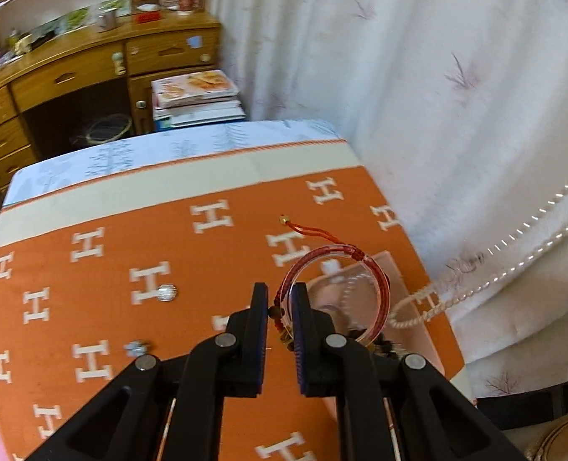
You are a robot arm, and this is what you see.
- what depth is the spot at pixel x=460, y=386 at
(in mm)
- 254 mm.
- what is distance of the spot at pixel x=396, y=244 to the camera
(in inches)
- Roughly 14.2 in from the viewpoint.
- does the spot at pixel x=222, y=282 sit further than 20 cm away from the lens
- Yes
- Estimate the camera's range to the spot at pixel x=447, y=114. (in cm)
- The depth is 25.4 cm.
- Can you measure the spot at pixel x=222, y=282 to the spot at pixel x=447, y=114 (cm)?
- Approximately 34.5 cm.
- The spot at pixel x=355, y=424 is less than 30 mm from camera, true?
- No
